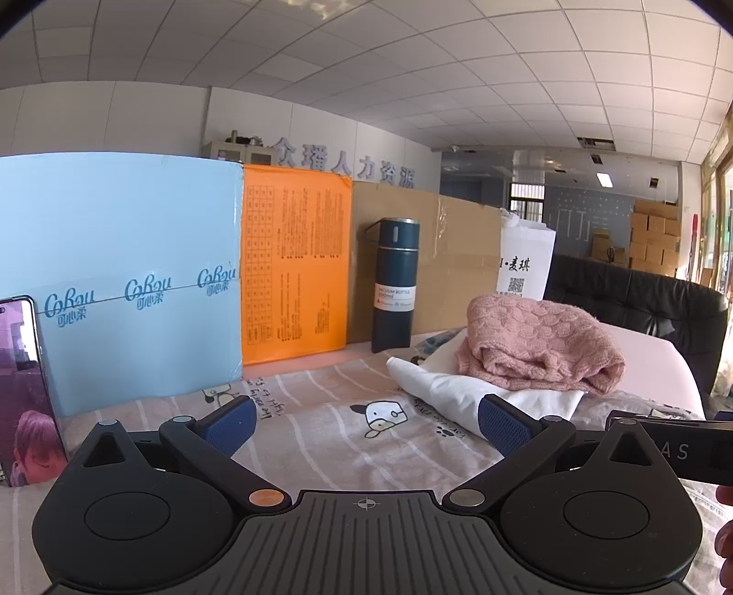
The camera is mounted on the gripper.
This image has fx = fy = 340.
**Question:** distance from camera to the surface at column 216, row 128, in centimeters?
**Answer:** 330.3

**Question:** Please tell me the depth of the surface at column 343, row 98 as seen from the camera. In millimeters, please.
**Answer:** 3741

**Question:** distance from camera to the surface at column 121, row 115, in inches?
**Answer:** 98.0

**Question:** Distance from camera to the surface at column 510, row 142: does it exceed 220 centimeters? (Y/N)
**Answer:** Y

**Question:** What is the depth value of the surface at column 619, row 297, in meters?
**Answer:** 1.453

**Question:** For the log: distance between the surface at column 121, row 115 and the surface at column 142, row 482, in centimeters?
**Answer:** 419.2

